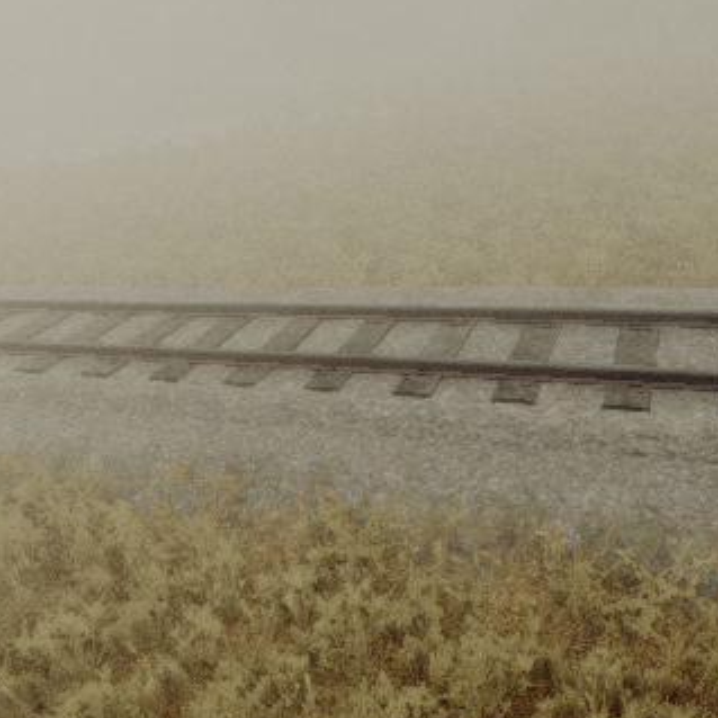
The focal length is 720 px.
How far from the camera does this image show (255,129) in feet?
107

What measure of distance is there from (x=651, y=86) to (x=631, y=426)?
2657cm

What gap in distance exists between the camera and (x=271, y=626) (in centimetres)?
578

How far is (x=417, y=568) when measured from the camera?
221 inches

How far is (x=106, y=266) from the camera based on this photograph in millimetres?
15194

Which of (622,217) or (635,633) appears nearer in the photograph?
(635,633)

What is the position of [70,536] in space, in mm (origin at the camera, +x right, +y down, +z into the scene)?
(-2628, 1646, 6509)

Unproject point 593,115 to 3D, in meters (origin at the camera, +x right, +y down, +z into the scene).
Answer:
(7.83, -7.99, 24.68)

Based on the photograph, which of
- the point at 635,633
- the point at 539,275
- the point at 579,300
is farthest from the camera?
the point at 539,275

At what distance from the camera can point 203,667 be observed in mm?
5516

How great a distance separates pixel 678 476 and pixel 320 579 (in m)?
3.18

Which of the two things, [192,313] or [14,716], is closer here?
[14,716]

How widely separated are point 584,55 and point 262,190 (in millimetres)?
33070

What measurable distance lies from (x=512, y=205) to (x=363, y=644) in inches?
455

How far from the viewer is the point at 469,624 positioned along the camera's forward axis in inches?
210

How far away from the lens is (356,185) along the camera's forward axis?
20.2 m

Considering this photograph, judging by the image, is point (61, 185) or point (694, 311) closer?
point (694, 311)

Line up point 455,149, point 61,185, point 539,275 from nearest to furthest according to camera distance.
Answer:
point 539,275, point 455,149, point 61,185

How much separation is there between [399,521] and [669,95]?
80.4ft
